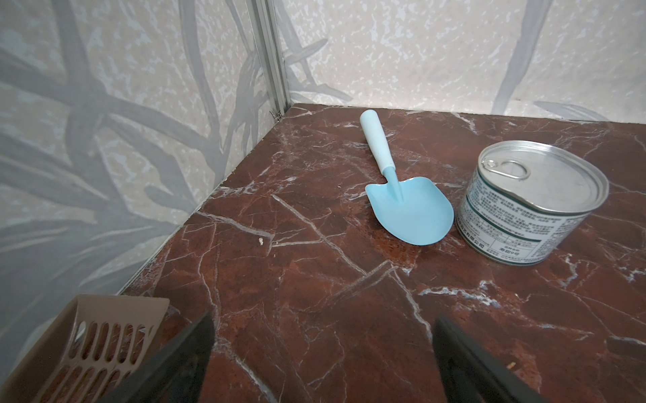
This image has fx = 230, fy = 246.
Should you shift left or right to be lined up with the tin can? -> Right
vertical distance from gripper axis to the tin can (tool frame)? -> Up by 0.026 m
